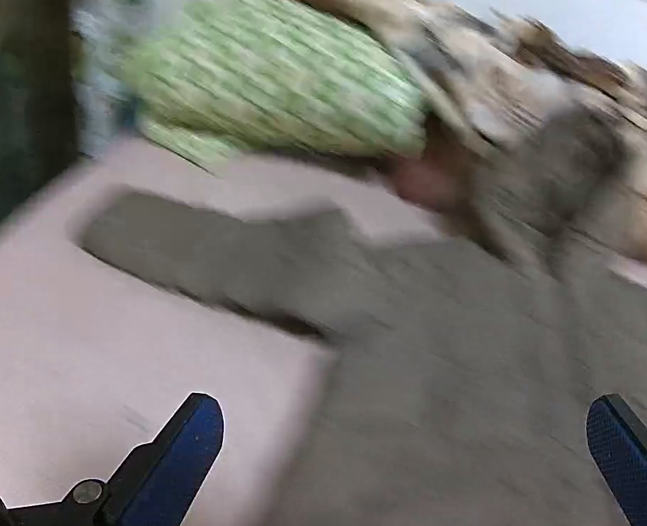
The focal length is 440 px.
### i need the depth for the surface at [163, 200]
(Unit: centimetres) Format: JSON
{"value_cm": 58.0}

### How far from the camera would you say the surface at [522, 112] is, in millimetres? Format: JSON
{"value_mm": 658}

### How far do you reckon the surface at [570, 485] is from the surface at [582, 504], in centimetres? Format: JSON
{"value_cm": 2.0}

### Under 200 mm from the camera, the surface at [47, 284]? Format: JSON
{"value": false}

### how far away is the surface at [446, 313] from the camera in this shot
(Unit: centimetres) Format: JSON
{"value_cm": 44.4}

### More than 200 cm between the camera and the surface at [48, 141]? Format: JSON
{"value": false}

